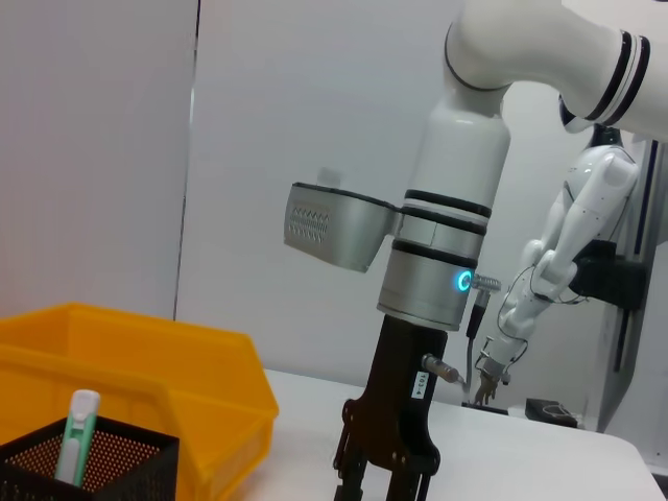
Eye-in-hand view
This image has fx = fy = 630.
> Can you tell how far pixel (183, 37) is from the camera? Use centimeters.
Somewhere near 81 centimeters.
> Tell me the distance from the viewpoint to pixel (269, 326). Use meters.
The camera is 0.85 meters from pixel (269, 326).
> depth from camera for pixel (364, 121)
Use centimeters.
Around 80 centimeters.
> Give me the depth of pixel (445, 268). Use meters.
Around 0.43 meters.
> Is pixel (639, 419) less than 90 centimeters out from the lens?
no
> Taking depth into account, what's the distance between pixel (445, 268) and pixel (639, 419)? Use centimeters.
About 170 centimeters.
